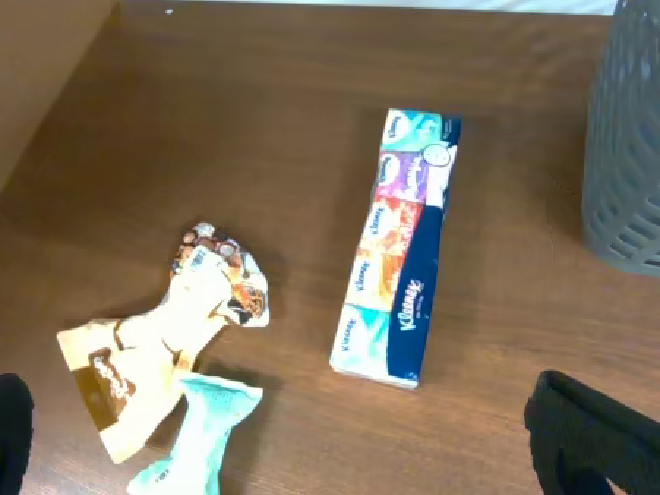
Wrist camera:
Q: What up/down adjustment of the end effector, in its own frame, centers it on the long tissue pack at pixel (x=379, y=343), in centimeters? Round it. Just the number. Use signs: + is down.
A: 18
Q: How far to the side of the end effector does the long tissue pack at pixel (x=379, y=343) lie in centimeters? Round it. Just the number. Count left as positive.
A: -7
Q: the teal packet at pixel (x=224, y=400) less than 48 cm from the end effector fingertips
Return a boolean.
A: true
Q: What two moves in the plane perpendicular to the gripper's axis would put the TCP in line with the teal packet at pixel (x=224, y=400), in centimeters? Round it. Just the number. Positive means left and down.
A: (7, 25)
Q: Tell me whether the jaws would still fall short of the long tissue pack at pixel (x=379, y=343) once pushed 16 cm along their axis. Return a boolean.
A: true
